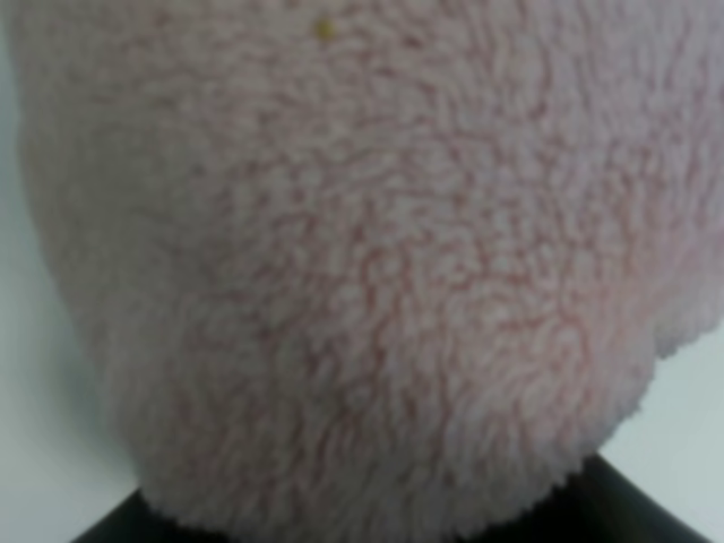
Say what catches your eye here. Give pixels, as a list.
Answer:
- towel (338,260)

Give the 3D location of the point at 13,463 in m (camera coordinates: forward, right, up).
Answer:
(0.183, -0.093, -0.050)

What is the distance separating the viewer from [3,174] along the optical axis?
16.9 cm

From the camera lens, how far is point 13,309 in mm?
175

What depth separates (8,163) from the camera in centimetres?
16.9

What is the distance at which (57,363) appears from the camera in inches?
7.09

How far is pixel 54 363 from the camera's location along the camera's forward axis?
0.590ft

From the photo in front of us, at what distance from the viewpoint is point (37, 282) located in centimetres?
17.5

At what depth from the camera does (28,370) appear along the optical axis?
17.9 centimetres

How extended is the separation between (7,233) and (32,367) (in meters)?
0.04

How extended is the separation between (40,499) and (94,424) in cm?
10.8

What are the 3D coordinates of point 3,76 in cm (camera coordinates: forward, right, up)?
(16.5, -8.6, 4.7)

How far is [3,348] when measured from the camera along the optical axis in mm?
177
